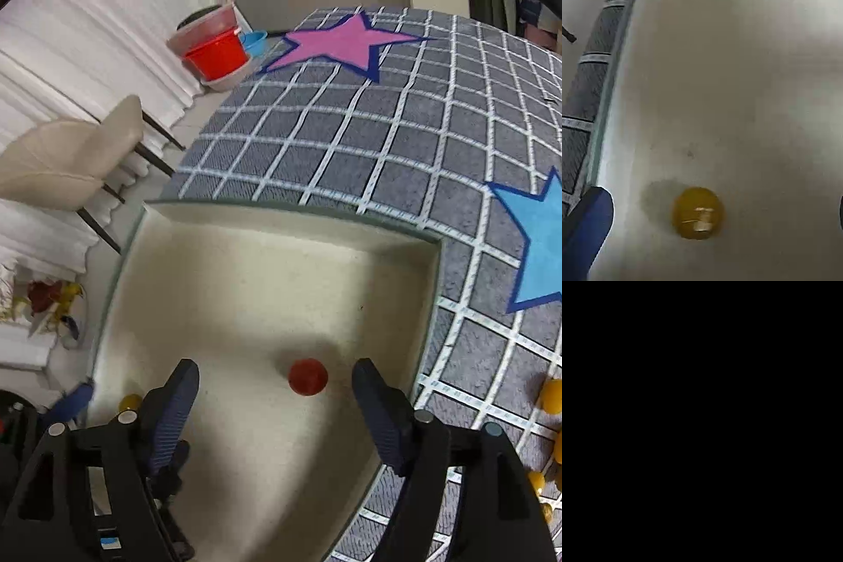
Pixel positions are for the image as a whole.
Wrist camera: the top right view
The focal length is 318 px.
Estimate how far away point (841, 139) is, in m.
0.140
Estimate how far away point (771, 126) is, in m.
0.148
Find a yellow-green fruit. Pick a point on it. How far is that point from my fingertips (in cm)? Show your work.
Where the fingertips would meet: pixel (725, 185), depth ~ 13.1 cm
Yellow-green fruit: pixel (698, 211), depth ~ 12.2 cm
Ahead = object depth - fingertip depth = 12.2 - 13.1 = -0.9 cm
Right of the fingertips ~ -1.1 cm
Down from the fingertips ~ 0.9 cm
Distance = sqrt(ahead**2 + right**2 + down**2) = sqrt((-0.9)**2 + (-1.1)**2 + 0.9**2) = 1.7 cm
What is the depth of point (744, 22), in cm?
17.3
